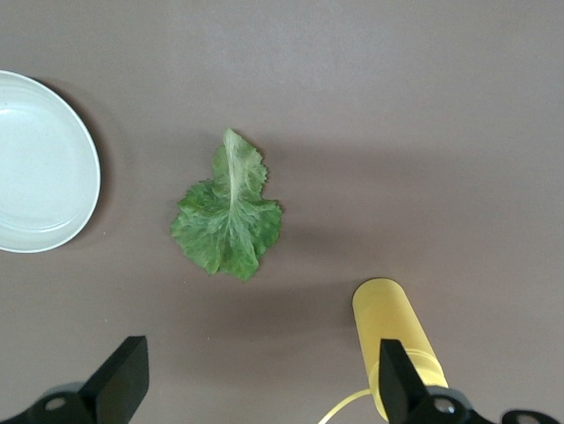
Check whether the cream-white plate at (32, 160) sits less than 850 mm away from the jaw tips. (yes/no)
yes

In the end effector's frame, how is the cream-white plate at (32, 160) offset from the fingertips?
left 281 mm; up 78 mm; forward 290 mm

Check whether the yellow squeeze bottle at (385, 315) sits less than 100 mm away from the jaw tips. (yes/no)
no

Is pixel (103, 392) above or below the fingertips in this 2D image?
below

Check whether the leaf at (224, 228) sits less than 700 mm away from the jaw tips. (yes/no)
yes

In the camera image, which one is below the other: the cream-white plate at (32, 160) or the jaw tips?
the jaw tips

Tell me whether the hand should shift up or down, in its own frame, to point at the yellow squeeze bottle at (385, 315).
down

